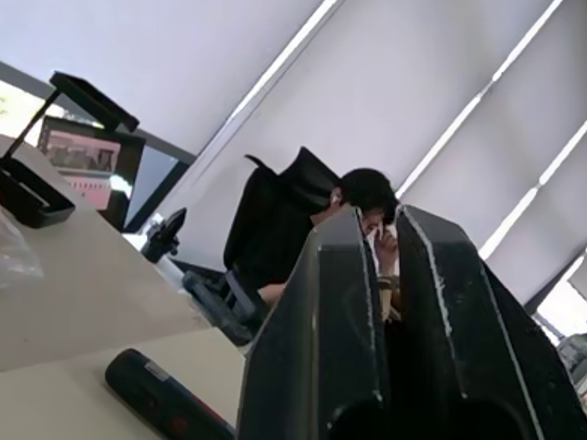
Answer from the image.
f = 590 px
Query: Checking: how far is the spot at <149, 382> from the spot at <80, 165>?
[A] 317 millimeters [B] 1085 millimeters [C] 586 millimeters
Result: [C]
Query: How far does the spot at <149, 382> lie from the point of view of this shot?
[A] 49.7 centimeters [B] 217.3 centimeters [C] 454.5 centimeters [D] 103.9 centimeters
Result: [A]
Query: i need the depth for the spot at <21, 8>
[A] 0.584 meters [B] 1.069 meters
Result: [B]
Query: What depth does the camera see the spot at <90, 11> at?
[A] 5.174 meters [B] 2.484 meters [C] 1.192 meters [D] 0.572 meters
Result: [C]
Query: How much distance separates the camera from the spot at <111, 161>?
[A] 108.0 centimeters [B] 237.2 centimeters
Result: [A]
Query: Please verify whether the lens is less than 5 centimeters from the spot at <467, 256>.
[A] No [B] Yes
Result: [A]
